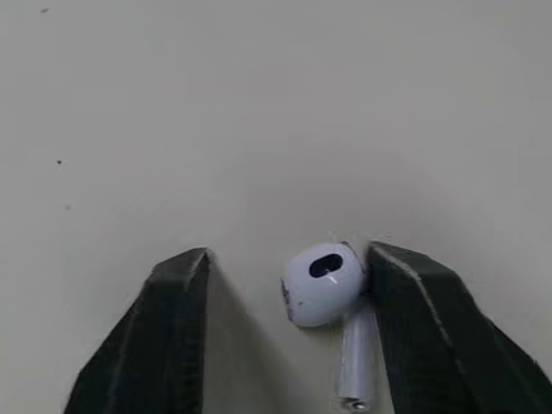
Guess how far the surface at (63,174) is from the lens. Measure in mm.
Answer:
108 millimeters
Which has the larger distance to the camera, the surface at (317,246) or the surface at (533,387)?
Answer:
the surface at (317,246)
The loose earbud at (328,286) to the surface at (359,412), how far in mm?
Answer:
24 millimeters
